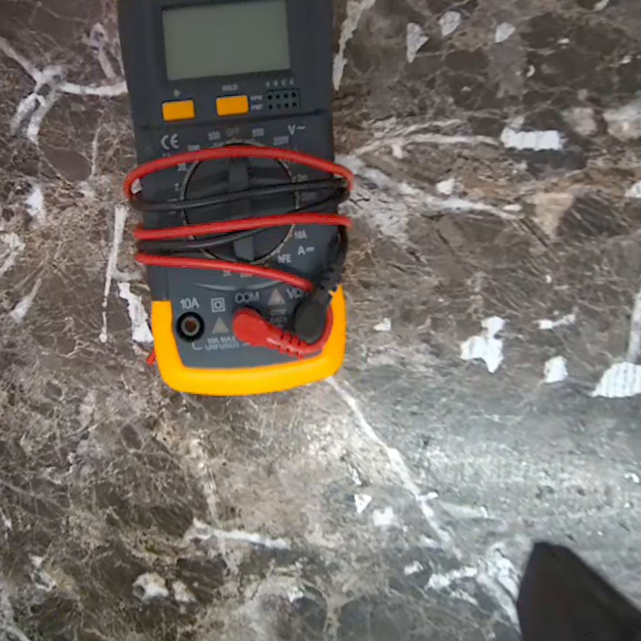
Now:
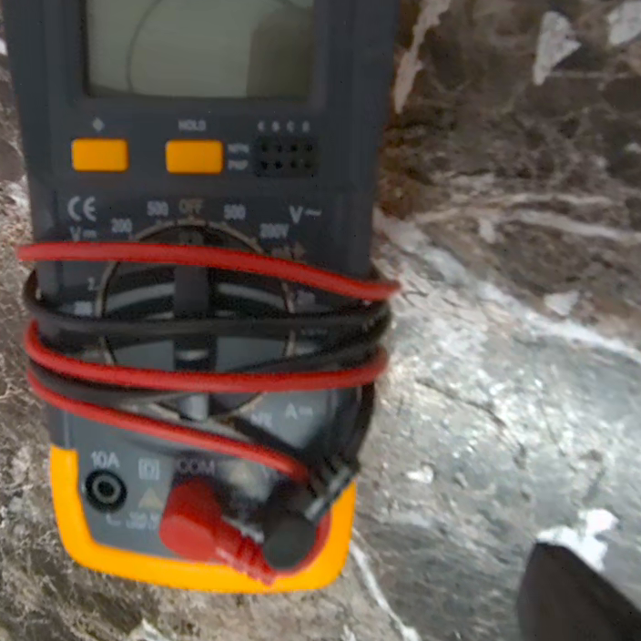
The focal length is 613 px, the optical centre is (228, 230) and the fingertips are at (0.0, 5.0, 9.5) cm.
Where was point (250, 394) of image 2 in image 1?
[277, 231]
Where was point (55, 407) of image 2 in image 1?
[158, 270]
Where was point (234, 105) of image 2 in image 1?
[251, 76]
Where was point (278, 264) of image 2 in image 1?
[285, 152]
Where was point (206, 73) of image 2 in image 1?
[234, 61]
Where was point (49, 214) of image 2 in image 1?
[150, 148]
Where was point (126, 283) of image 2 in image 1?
[197, 186]
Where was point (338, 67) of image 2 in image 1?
[305, 50]
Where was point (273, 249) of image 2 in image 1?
[282, 149]
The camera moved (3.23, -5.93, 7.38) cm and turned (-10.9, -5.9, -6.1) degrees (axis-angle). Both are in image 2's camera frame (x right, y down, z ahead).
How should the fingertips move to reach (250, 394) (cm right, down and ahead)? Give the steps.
In image 1: (277, 231)
Lens distortion: small
Without the rotation = (277, 231) rotated by (10.9, 5.9, 6.1) degrees = (349, 121)
Disparity in y = 121 - 394 = -273 px
Pixels from centre = 121 - 230 = -109 px
Depth = (focal length * move down - pixels from centre * move ahead) / disparity = (613 * (-5.93) - (-109) * 7.38) / (-273) = (-3635.09 - (-804.42)) / (-273) = -2830.67 / (-273) = 10.4 cm
Right of the camera ≈ 0.4 cm
Down from the camera ≈ 2.6 cm
From the fingertips = (right, down, depth) - fingertips = (0.4, 2.6, 10.4) - (0.0, 5.0, 9.5) = (0.4, -2.4, 0.9) cm
Between the fingers? no
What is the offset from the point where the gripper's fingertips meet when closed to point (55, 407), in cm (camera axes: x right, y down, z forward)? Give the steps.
In image 1: (158, 270)
Lens distortion: small
Without the rotation = (158, 270) rotated by (10.9, 5.9, 6.1) degrees = (224, 149)
Disparity in y = 149 - 407 = -258 px
Pixels from centre = 149 - 230 = -81 px
Depth = (focal length * move down - pixels from centre * move ahead) / disparity = (613 * (-5.93) - (-81) * 7.38) / (-258) = (-3635.09 - (-597.78)) / (-258) = -3037.31 / (-258) = 11.8 cm
Right of the camera ≈ -3.3 cm
Down from the camera ≈ 3.2 cm
From the fingertips = (right, down, depth) - fingertips = (-3.3, 3.2, 11.8) - (0.0, 5.0, 9.5) = (-3.3, -1.8, 2.3) cm
Between the fingers? no
